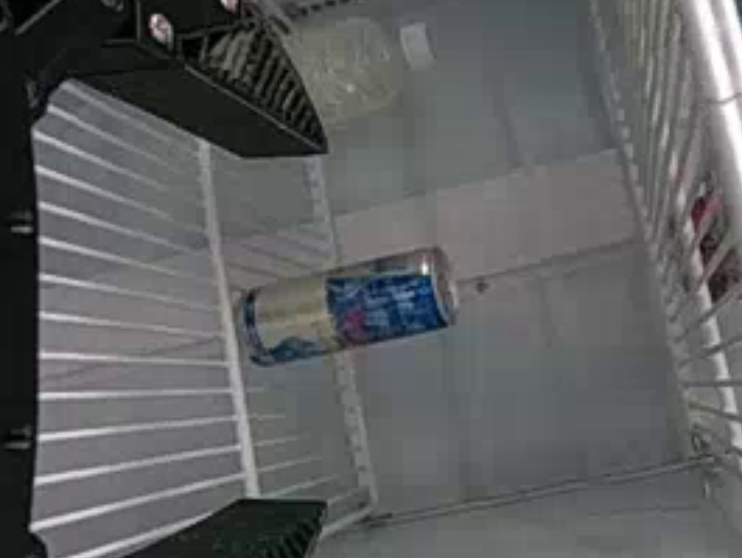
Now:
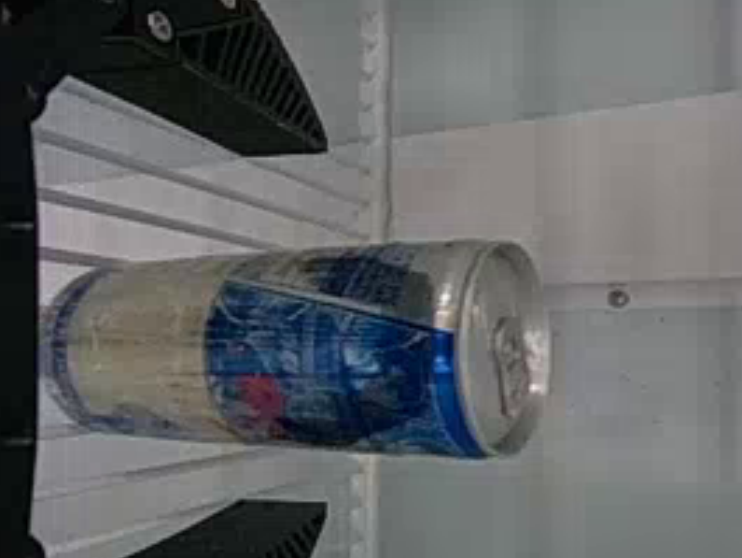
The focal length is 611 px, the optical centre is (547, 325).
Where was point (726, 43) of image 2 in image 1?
[513, 145]
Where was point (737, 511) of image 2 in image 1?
[564, 380]
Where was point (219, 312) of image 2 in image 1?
[331, 290]
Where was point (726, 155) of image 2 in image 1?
[523, 202]
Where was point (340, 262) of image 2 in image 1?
[377, 263]
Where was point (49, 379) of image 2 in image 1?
[244, 338]
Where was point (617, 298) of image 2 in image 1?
[481, 287]
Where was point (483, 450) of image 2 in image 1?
[445, 318]
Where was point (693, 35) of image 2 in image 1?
[496, 142]
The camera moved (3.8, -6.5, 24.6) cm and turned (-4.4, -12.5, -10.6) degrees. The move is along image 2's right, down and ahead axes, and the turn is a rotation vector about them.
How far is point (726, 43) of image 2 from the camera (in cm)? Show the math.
In image 1: (513, 145)
Lens distortion: small
Corrected for the turn = (513, 145) rotated by (4.4, 12.5, 10.6) degrees = (687, 98)
Parallax in y = 98 - 43 = 55 px
Pixels from centre = 98 - 325 = -227 px
Depth = (focal length * move down - pixels from centre * move ahead) / parallax = (611 * (-6.5) - (-227) * 24.6) / 55 = (-3971.5 - (-5584.2)) / 55 = 1612.7 / 55 = 29.3 cm
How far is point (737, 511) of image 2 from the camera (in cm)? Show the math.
In image 1: (564, 380)
Lens distortion: small
Corrected for the turn = (564, 380) rotated by (4.4, 12.5, 10.6) degrees = (693, 349)
Parallax in y = 349 - 511 = -162 px
Pixels from centre = 349 - 325 = 24 px
Depth = (focal length * move down - pixels from centre * move ahead) / parallax = (611 * (-6.5) - 24 * 24.6) / (-162) = (-3971.5 - 590.4) / (-162) = -4561.9 / (-162) = 28.2 cm
